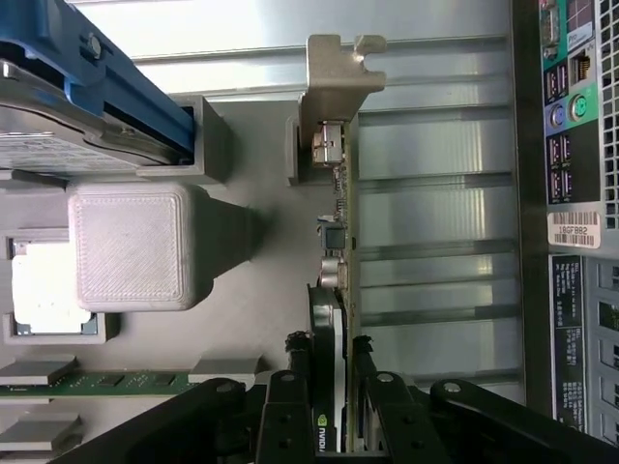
What is the depth value of the thin card @ (335, 238)?
15.0 centimeters
What is the depth value of the grey printed block @ (136, 247)?
8.0 centimeters
What is the depth value of the point at (82, 438)?
22.5 centimeters
What is the depth value of the point at (558, 357)?
21.0 centimeters
What is the depth value of the point at (503, 364)?
22.5 centimeters
What is the depth value of the point at (200, 105)?
18.0 centimeters
Tell me how far into the scene the point at (274, 18) sits, measured from the camera.
22.1 centimeters
the depth at the point at (115, 107)?
11.0 centimeters
